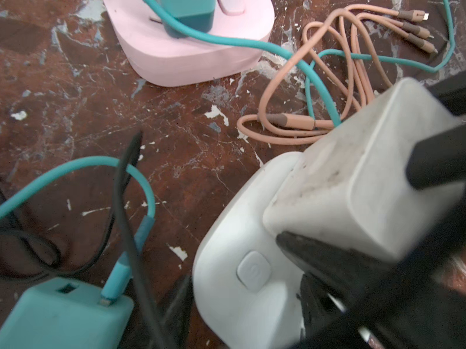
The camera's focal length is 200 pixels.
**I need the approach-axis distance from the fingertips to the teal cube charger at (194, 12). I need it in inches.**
2.2

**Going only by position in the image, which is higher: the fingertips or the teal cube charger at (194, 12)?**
the teal cube charger at (194, 12)

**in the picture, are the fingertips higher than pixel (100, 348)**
yes

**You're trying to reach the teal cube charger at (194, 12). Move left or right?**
left

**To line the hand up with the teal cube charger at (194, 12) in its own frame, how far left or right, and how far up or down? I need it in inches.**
0.9 to the left, then 4.3 up

